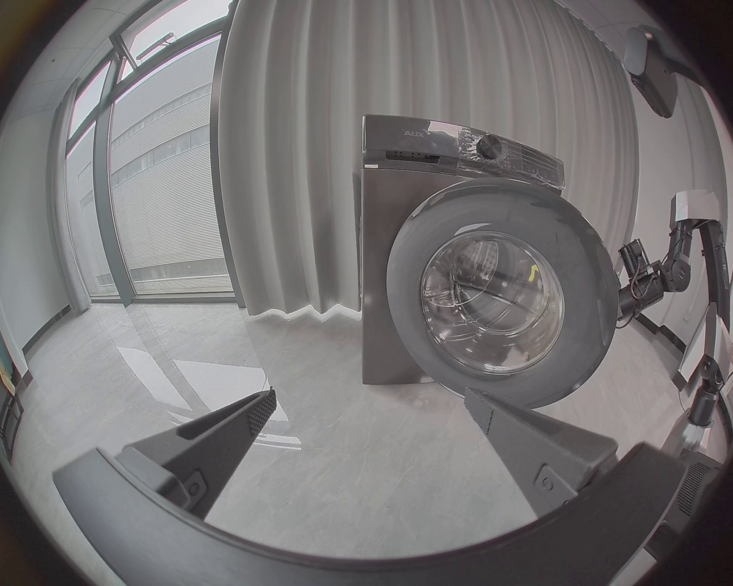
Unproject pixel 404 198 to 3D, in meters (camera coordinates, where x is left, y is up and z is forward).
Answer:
(-0.089, 0.218, 0.433)

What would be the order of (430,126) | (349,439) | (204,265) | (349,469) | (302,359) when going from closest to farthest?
(430,126) → (349,469) → (349,439) → (302,359) → (204,265)

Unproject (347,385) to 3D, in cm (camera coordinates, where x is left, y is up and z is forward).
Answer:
(7.4, -37.0, 74.6)

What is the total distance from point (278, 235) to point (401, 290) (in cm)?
75.9

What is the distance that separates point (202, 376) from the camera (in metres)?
0.703

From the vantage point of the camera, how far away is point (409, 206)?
1.450 ft

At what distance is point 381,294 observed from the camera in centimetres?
54.6

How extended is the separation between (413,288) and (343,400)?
0.498 metres

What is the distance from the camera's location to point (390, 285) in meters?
0.496

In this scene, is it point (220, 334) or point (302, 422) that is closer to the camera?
point (302, 422)

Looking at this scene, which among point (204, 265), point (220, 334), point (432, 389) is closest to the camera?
point (432, 389)

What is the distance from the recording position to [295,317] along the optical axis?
3.822 ft

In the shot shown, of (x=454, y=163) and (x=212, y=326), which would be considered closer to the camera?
(x=454, y=163)

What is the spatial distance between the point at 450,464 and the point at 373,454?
23.9 centimetres

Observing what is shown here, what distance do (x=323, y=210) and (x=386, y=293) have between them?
619 mm

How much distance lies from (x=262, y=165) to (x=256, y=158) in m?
0.051

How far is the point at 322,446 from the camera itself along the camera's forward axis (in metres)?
0.521

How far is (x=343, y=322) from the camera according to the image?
1.138 m

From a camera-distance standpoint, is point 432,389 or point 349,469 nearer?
point 349,469

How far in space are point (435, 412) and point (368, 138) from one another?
84.6 centimetres

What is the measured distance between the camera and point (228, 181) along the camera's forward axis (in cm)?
78.3

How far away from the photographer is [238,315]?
3.831 feet

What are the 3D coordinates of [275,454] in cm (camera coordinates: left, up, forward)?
(28.2, -50.3, 47.8)
